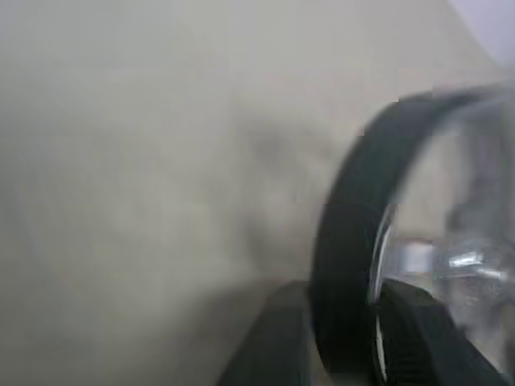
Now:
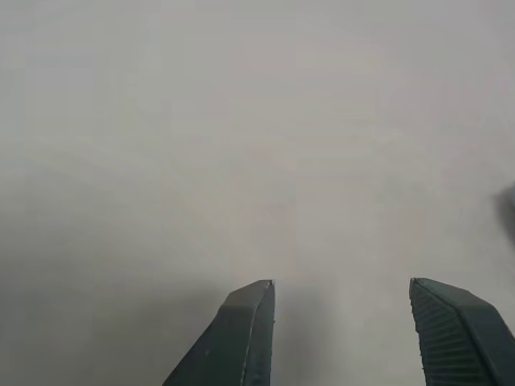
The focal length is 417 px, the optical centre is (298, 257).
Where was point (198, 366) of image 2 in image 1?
on the gripper
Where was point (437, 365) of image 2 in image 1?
on the gripper
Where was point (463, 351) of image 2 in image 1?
on the gripper
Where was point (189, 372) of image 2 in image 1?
on the gripper
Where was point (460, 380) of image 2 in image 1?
on the gripper
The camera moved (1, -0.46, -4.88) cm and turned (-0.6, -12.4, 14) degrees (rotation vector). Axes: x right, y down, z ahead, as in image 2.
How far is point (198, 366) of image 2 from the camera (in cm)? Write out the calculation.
Match in image 1: it moves with the camera, so can't triangulate
Depth ≈ 6.6 cm
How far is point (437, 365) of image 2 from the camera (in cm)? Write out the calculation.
Match in image 1: it moves with the camera, so can't triangulate
Depth ≈ 8.1 cm
